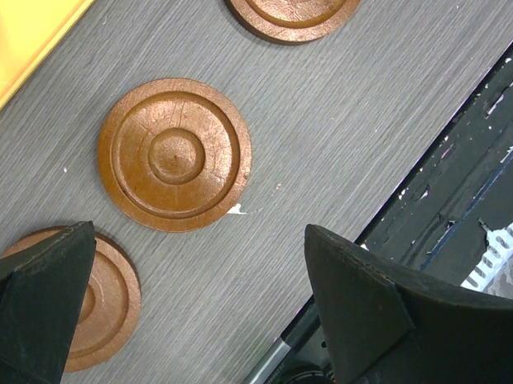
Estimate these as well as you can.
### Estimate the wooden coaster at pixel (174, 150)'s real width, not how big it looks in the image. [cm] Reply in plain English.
The wooden coaster at pixel (174, 150) is roughly 10.9 centimetres across.

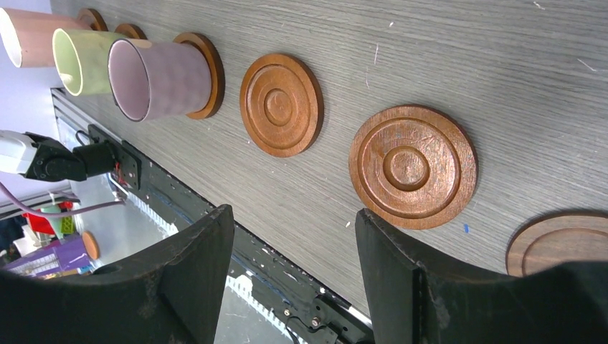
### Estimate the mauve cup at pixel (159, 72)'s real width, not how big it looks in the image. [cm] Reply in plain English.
The mauve cup at pixel (159, 72) is roughly 8.1 centimetres across.

